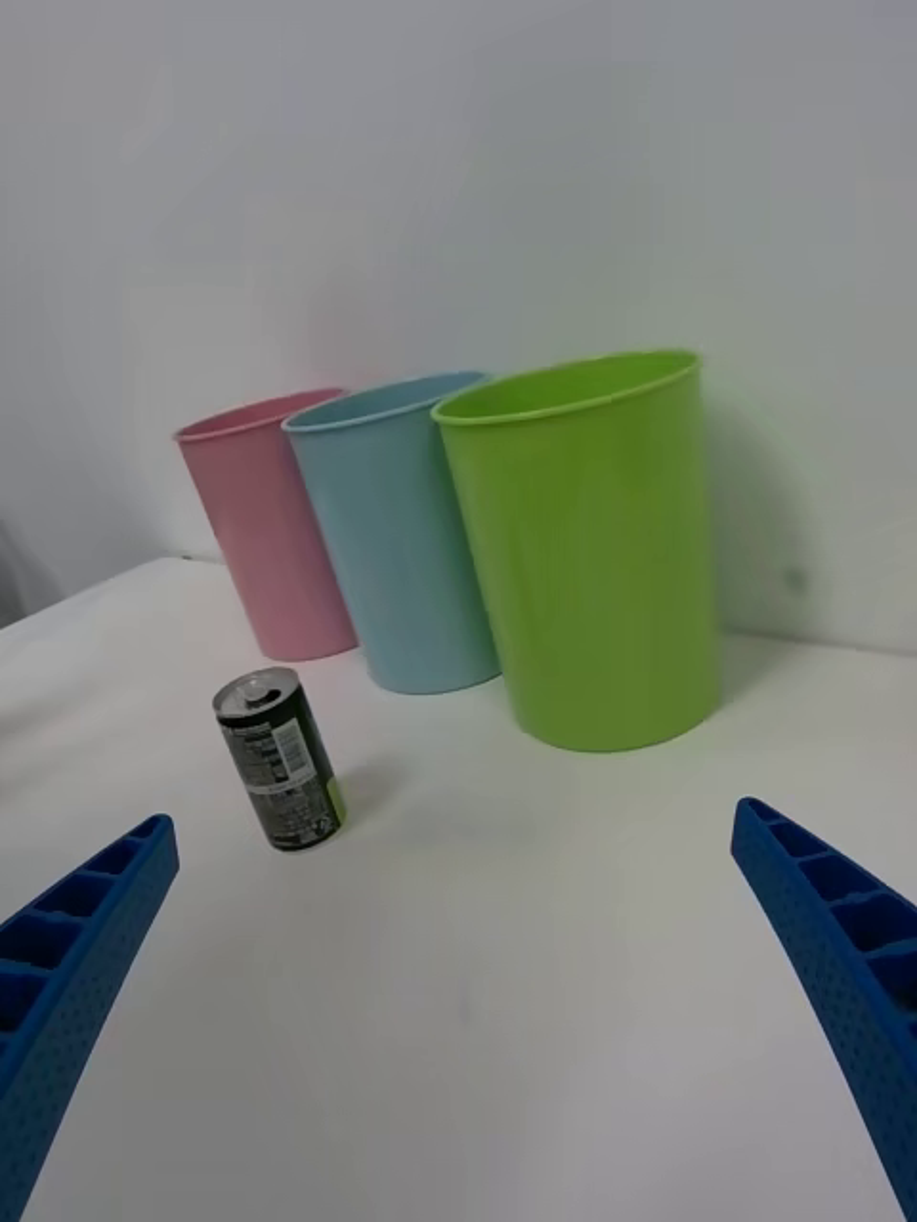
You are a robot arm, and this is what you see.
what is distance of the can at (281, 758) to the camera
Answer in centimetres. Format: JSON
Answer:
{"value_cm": 43.3}
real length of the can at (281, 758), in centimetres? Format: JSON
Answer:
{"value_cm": 11.2}
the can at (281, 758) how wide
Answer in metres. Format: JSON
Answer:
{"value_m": 0.052}
